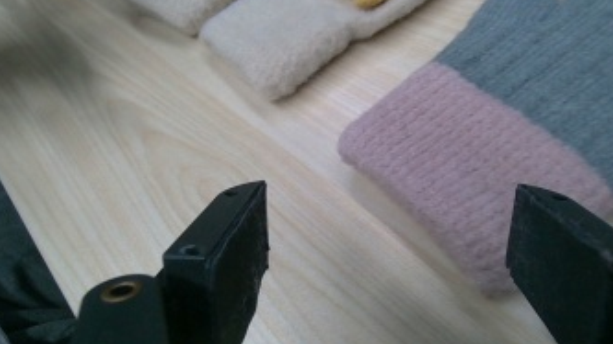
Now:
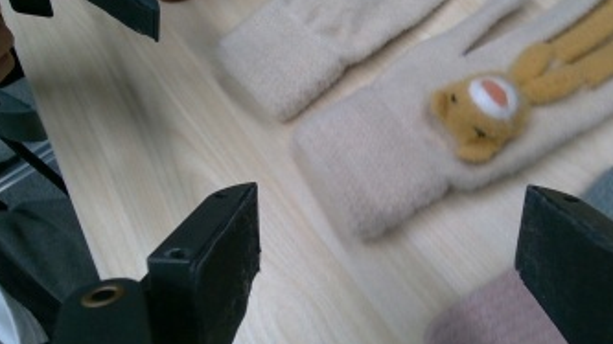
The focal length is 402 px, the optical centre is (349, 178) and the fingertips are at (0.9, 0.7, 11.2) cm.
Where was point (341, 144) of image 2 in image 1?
[245, 24]
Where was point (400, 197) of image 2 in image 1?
[303, 46]
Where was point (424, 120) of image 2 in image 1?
out of view
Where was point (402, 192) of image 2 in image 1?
[304, 41]
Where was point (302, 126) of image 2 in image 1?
[208, 22]
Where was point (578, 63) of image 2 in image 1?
out of view
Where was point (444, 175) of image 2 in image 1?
[343, 22]
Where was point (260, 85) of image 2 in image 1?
[165, 2]
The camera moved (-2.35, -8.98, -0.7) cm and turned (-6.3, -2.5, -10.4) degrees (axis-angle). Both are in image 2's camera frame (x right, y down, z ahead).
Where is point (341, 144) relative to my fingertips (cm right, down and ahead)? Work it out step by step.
Same point in image 1: (245, 24)
Lens distortion: small
Without the rotation = (245, 24) rotated by (6.3, 2.5, 10.4) degrees = (293, -43)
Shift in y = -43 − 144 = -187 px
Pixels from centre = -43 − 178 = -221 px
Depth = (focal length × move down − pixels from centre × move ahead) / shift = (402 × (-8.98) − (-221) × (-0.7)) / (-187) = (-3609.96 − 154.7) / (-187) = -3764.66 / (-187) = 20.1 cm
Right of the camera = (x − centre x) × depth / focal length = (341 − 349) × 20.1 / 402 = -0.4 cm
Down from the camera = (y − centre y) × depth / focal length = (144 − 178) × 20.1 / 402 = -1.7 cm
From the fingertips = (right, down, depth) − fingertips = (-0.4, -1.7, 20.1) − (0.9, 0.7, 11.2) = (-1.3, -2.4, 8.9) cm
Between the fingers? no
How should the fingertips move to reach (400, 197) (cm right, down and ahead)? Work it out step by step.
Same point in image 1: (303, 46)
Lens distortion: small
Without the rotation = (303, 46) rotated by (6.3, 2.5, 10.4) degrees = (349, -9)
Shift in y = -9 − 197 = -206 px
Pixels from centre = -9 − 178 = -187 px
Depth = (focal length × move down − pixels from centre × move ahead) / shift = (402 × (-8.98) − (-187) × (-0.7)) / (-206) = (-3609.96 − 130.9) / (-206) = -3740.86 / (-206) = 18.2 cm
Right of the camera = (x − centre x) × depth / focal length = (400 − 349) × 18.2 / 402 = 2.3 cm
Down from the camera = (y − centre y) × depth / focal length = (197 − 178) × 18.2 / 402 = 0.9 cm
From the fingertips = (right, down, depth) − fingertips = (2.3, 0.9, 18.2) − (0.9, 0.7, 11.2) = (1.4, 0.2, 7.0) cm
Between the fingers? no
